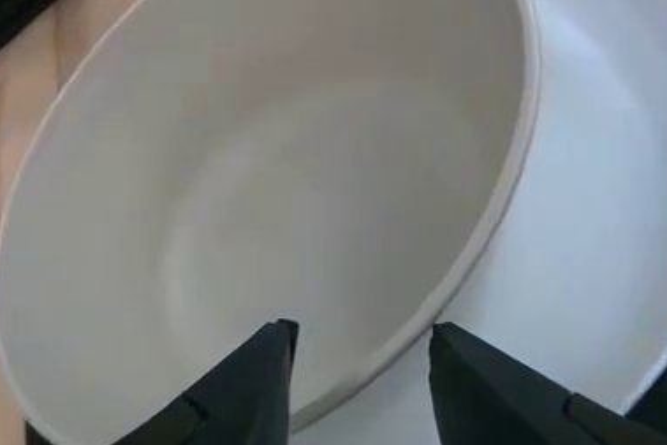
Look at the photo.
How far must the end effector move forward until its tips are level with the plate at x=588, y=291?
Still 4.2 centimetres.
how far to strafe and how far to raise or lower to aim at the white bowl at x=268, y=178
Adjust 3.1 centimetres left and 0.5 centimetres up.
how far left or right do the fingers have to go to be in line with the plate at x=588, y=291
Just about 6.1 centimetres right.
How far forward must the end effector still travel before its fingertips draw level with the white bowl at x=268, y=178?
12.7 centimetres more.
